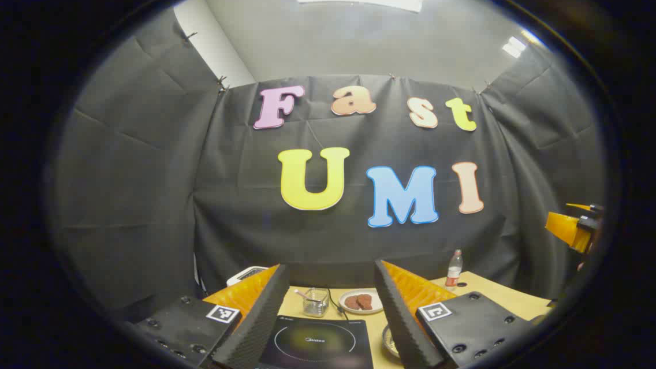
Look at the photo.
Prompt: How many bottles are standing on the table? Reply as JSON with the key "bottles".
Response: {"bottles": 1}

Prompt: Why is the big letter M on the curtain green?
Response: It's blue, not green.

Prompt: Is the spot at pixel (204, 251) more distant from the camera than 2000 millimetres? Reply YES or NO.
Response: NO

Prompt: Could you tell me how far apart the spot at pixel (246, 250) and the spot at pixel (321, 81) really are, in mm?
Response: 1226 millimetres

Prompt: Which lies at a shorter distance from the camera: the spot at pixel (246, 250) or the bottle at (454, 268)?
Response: the bottle at (454, 268)

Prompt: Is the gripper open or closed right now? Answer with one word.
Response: Open

